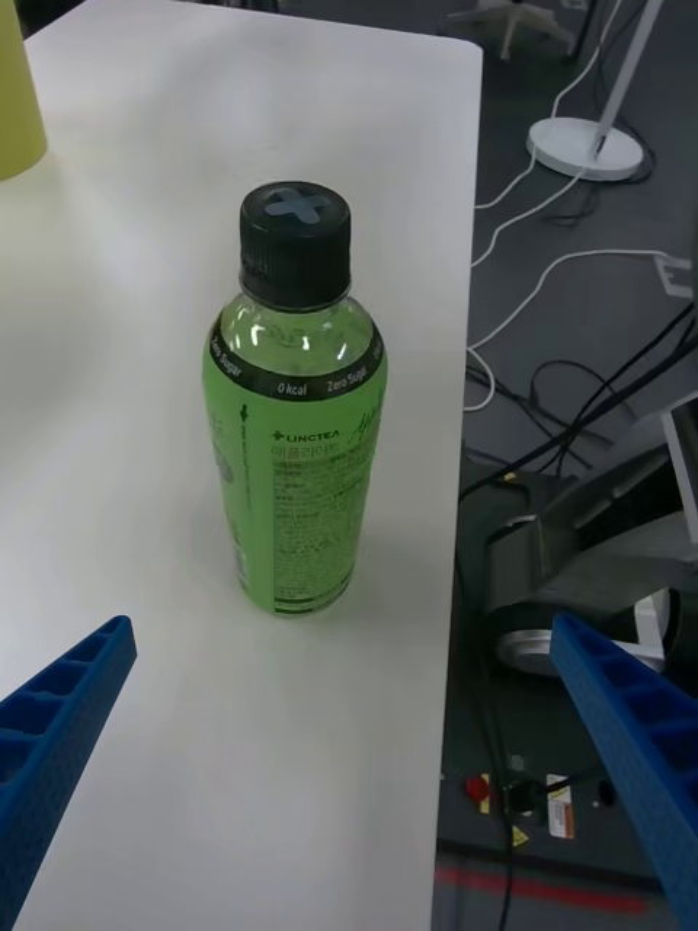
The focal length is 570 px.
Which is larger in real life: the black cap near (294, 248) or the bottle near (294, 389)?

The bottle.

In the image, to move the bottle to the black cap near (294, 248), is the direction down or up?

Up.

